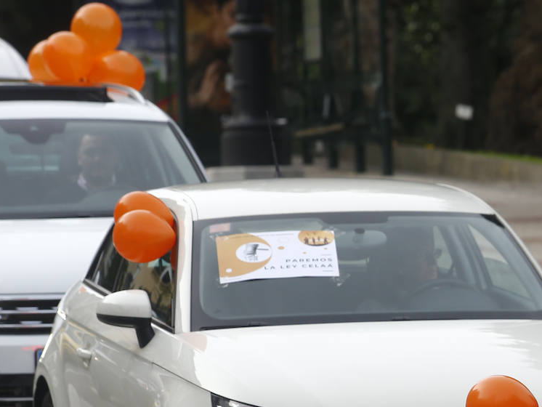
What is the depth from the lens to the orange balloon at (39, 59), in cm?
2751.6
